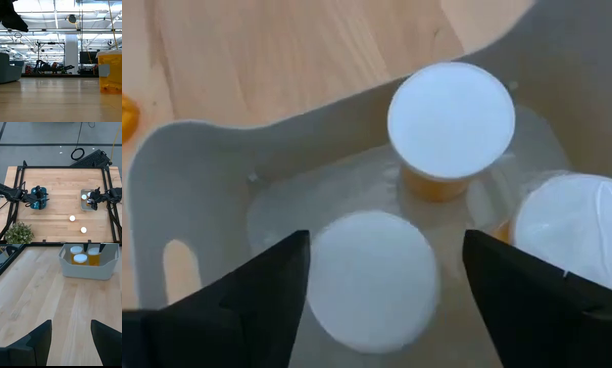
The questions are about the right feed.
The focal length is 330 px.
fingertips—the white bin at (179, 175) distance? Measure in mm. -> Roughly 90 mm.
